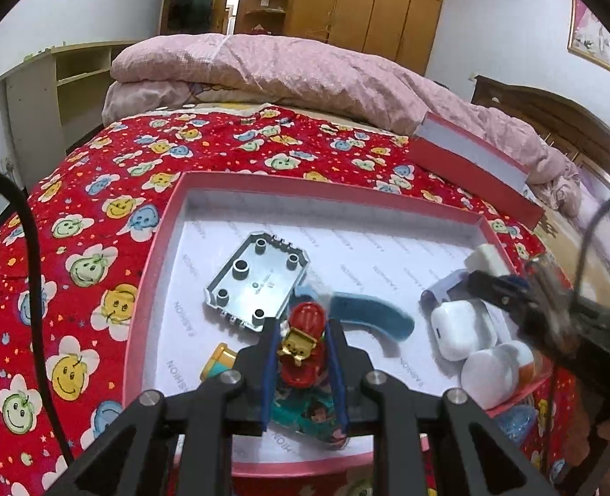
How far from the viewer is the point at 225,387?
0.070m

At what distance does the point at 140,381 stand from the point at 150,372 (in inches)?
0.53

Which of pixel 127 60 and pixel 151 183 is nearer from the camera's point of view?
pixel 151 183

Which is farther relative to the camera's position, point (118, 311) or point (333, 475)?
point (118, 311)

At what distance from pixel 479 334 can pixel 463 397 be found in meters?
0.114

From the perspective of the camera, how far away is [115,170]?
0.769ft

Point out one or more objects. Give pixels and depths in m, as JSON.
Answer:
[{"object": "shallow red box", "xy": [149, 291], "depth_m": 0.120}, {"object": "pink quilt", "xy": [289, 69], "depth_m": 0.578}, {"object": "grey plate", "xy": [256, 287], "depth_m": 0.156}, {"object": "picture card", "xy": [310, 418], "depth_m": 0.109}, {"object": "white earbud case", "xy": [462, 330], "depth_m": 0.150}]

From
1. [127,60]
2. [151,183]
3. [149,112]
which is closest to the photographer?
[151,183]

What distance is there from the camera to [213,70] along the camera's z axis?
0.525 m

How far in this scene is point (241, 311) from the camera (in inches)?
5.61

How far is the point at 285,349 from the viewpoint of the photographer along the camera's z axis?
0.362ft

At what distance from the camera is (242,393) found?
72 mm

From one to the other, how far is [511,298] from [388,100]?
0.674 m

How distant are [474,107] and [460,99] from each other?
0.062 metres

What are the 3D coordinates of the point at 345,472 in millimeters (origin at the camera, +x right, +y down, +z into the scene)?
(22, 115, 100)

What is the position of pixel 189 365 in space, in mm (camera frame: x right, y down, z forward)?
(-61, 61, 121)

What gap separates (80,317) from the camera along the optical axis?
4.59 inches

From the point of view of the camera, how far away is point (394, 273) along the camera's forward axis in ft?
0.644
